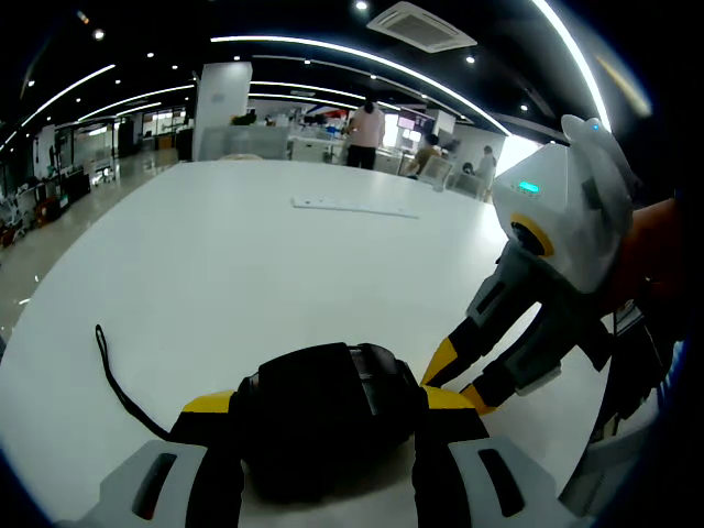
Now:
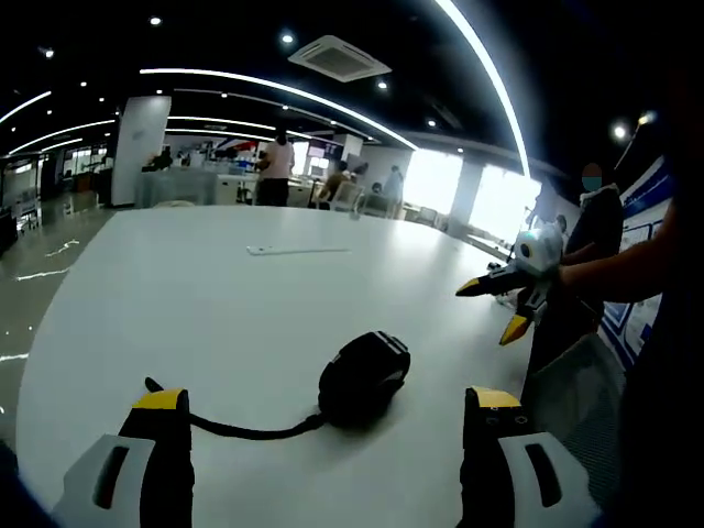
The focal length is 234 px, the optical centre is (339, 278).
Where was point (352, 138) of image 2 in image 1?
[444, 114]
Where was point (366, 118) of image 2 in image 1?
[456, 93]
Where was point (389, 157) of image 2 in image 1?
[483, 139]
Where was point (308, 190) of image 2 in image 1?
[397, 162]
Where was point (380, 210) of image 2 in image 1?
[469, 192]
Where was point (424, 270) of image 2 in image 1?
hidden
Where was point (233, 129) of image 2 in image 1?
[321, 96]
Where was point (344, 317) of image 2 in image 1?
[374, 298]
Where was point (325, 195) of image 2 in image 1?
[413, 168]
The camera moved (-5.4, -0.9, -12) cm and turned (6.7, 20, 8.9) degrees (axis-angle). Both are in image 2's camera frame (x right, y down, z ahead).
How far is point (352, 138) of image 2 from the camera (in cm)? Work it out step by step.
Same point in image 1: (444, 114)
Lens distortion: too large to triangulate
Depth by eye ≈ 596.3 cm
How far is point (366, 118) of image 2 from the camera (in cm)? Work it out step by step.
Same point in image 1: (456, 93)
Lens distortion: too large to triangulate
Depth by eye ≈ 416.2 cm
